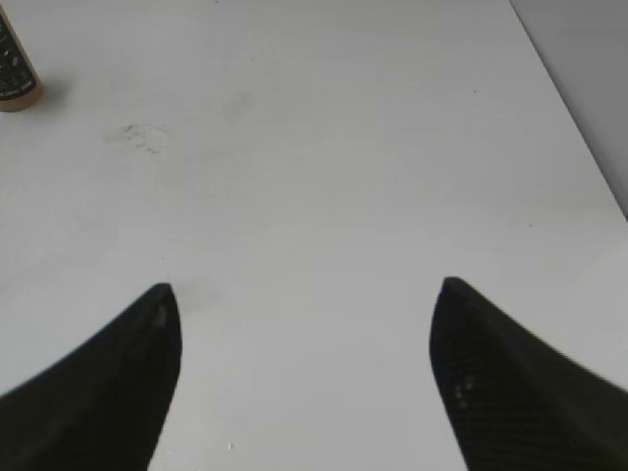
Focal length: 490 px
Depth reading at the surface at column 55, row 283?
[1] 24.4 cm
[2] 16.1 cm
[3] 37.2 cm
[3] 37.2 cm
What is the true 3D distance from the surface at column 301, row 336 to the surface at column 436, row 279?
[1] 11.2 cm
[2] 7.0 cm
[1] 11.2 cm
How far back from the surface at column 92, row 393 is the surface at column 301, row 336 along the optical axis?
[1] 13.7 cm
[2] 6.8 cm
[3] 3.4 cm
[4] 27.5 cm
[4] 27.5 cm
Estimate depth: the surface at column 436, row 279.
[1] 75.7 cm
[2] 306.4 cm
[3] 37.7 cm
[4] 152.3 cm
[3] 37.7 cm
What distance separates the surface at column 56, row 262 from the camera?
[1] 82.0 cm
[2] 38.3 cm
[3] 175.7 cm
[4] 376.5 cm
[2] 38.3 cm
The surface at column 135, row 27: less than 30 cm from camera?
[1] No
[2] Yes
[1] No
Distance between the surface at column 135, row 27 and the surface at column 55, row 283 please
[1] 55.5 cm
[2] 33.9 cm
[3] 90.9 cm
[2] 33.9 cm
